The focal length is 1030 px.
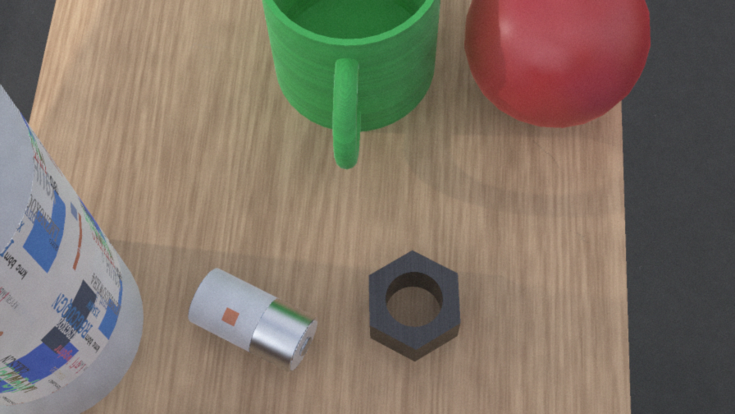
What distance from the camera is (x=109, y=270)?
0.401 m

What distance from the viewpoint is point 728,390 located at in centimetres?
122.6

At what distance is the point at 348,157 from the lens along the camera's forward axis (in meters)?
0.434

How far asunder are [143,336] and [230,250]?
0.054m

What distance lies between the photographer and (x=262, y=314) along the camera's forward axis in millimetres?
431

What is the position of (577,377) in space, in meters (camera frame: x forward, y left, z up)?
(0.444, -0.091, -0.074)

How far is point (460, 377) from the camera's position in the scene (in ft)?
1.460

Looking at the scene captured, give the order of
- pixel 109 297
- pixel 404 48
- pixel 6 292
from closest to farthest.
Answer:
1. pixel 6 292
2. pixel 109 297
3. pixel 404 48

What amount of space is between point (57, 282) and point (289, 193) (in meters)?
0.153

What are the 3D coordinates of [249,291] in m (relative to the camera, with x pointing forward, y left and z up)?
(0.437, 0.050, -0.036)

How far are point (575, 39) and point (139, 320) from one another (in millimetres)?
223

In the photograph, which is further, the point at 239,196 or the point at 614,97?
the point at 239,196

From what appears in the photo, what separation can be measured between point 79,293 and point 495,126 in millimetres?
217

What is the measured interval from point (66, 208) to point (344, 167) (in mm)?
134

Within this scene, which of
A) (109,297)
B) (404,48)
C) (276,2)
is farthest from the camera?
(276,2)

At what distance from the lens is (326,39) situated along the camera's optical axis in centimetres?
42.2

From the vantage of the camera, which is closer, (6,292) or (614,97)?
(6,292)

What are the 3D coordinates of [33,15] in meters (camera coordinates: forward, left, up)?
(1.448, 0.472, 0.270)

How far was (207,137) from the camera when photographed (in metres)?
0.492

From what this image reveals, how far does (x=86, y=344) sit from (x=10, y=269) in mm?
87

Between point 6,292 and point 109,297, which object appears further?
point 109,297

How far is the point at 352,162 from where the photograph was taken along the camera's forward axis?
44.0cm

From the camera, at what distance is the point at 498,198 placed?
47.7 centimetres
